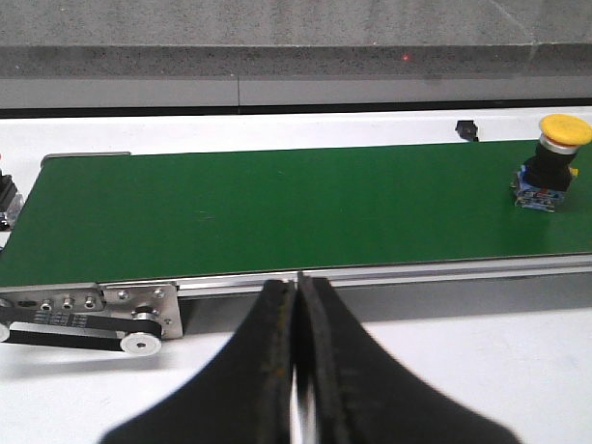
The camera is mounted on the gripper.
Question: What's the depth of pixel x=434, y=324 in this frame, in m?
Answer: It's about 0.401 m away.

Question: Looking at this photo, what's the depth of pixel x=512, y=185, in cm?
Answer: 41.6 cm from the camera.

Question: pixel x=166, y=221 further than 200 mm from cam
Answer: Yes

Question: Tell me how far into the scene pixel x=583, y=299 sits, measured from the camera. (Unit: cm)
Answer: The camera is 42.4 cm from pixel x=583, y=299.

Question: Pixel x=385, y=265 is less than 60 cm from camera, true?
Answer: Yes

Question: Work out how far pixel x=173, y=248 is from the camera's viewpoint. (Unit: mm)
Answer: I'd say 358 mm.

